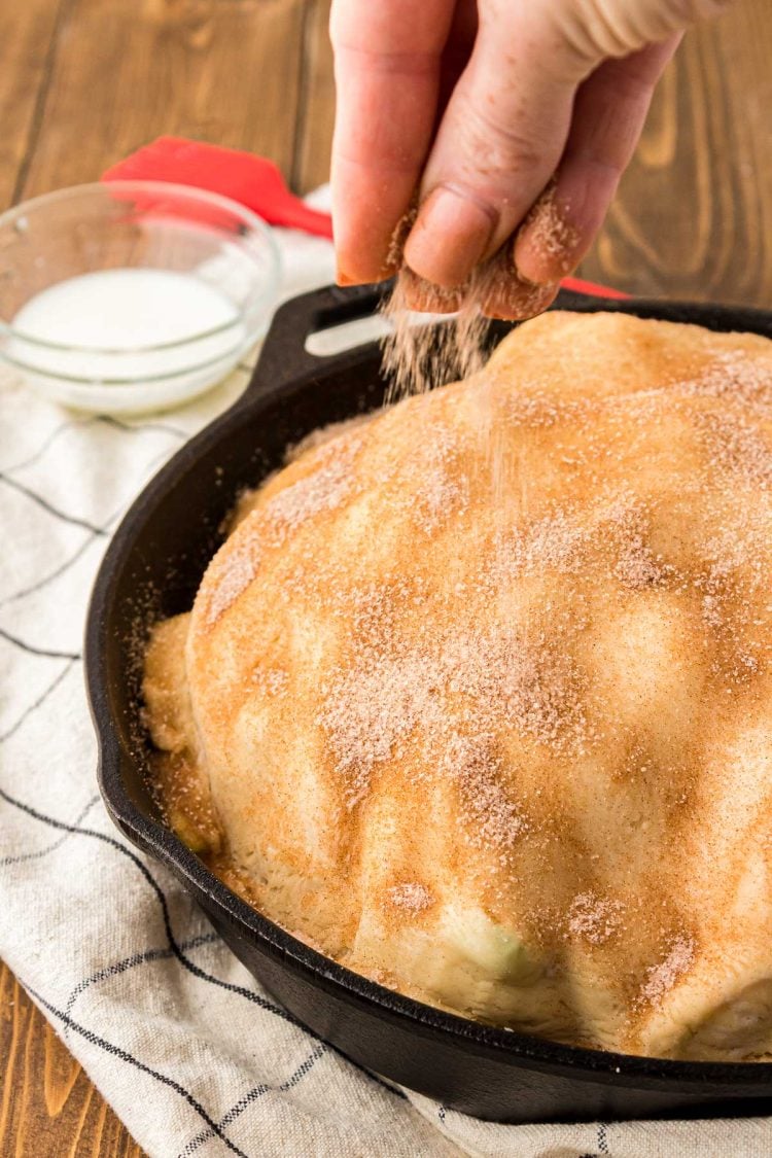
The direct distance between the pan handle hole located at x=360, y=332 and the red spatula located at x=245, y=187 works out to 10.6 centimetres.
